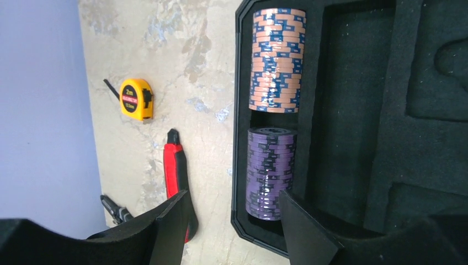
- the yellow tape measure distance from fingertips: 10.1 inches
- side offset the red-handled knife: Left by 3.1 inches
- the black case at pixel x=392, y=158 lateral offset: Right by 3.8 inches
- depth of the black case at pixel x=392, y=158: 5.7 inches
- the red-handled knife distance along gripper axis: 4.6 inches
